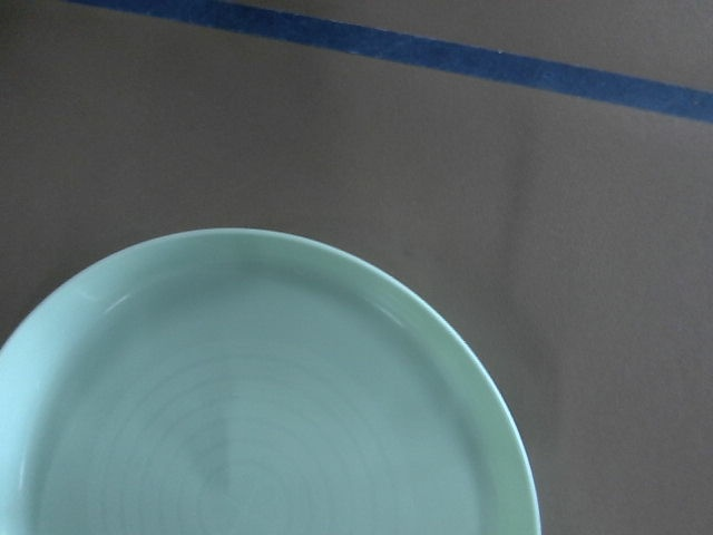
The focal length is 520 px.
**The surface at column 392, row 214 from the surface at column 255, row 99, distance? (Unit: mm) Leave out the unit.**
64

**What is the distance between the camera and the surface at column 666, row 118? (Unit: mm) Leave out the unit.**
169

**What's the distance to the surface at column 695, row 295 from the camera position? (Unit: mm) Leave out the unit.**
169

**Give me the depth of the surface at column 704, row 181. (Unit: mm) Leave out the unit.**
168

